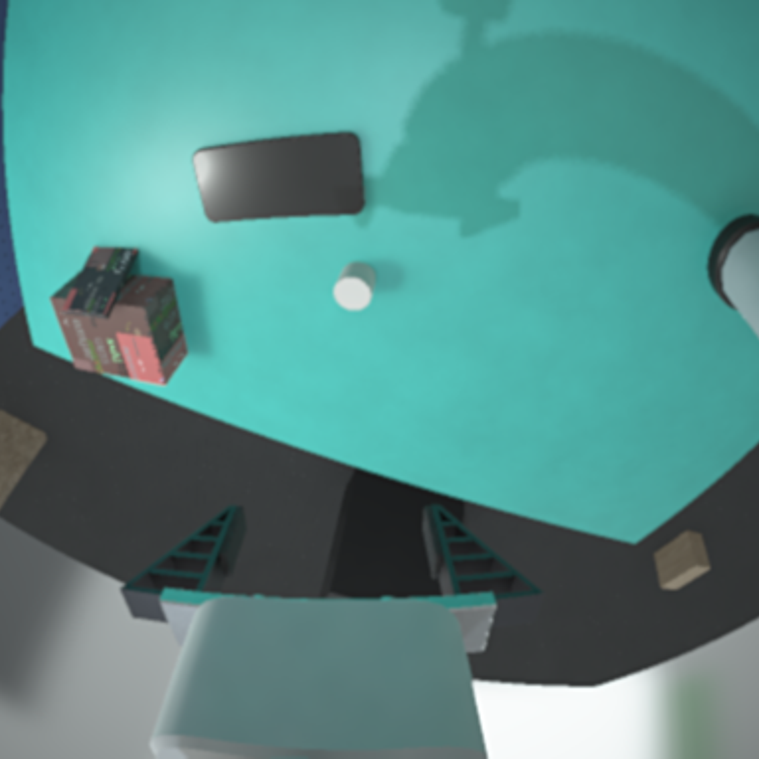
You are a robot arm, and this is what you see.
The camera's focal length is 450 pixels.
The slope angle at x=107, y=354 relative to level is 0°.
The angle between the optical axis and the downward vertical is 41°.
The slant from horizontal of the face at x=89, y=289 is 64°.
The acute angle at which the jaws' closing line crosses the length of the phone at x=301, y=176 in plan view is 4°.
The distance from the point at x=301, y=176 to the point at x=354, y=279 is 93 millimeters.
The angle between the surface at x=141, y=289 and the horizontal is 90°.
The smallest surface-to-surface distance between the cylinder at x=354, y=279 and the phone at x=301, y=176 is 44 millimeters.
